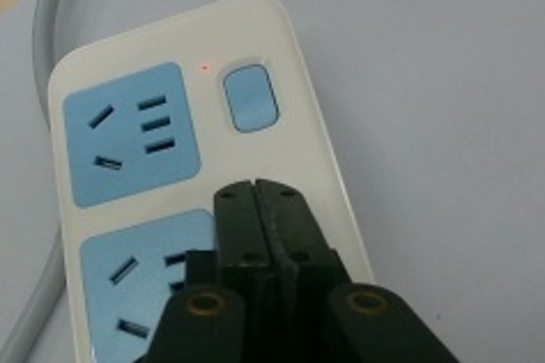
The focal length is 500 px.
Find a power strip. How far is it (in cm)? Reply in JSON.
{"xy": [187, 143], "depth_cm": 12.7}
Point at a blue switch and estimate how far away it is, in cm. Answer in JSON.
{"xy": [249, 95], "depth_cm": 12.8}
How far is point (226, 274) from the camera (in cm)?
7.7
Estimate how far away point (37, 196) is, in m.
0.166
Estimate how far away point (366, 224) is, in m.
0.141
